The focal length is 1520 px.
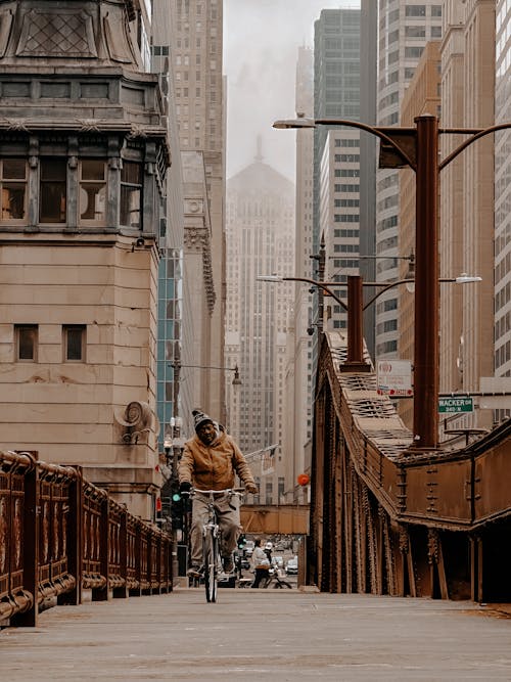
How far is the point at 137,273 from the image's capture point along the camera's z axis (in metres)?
45.1

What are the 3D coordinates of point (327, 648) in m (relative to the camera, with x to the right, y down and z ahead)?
(0.40, 1.69, 8.34)

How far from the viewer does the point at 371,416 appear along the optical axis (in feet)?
92.9

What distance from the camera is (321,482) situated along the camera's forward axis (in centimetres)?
4234

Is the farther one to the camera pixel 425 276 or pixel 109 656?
pixel 425 276

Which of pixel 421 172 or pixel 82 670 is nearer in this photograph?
pixel 82 670

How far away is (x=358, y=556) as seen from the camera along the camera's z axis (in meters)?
26.8

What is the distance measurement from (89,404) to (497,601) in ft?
99.0

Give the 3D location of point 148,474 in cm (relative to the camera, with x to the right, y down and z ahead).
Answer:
(-300, 376, 4262)

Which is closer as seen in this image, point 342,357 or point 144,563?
point 144,563

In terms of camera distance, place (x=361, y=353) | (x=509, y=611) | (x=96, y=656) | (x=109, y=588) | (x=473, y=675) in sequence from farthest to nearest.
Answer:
(x=361, y=353) > (x=109, y=588) > (x=509, y=611) > (x=96, y=656) > (x=473, y=675)

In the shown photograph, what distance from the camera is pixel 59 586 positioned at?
511 inches

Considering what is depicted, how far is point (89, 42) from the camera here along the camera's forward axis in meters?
48.0

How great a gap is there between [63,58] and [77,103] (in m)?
2.08

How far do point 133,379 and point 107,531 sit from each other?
2621 cm

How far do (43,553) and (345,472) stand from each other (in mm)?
19672

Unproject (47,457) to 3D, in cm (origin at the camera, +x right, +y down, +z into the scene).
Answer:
(-588, 329, 4297)

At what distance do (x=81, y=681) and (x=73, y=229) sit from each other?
39.3 m

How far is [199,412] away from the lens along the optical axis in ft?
55.4

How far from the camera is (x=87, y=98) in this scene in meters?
46.2

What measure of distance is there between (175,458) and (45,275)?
38.6ft

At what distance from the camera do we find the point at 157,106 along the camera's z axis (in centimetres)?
4666

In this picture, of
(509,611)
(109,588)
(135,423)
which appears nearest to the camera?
(509,611)
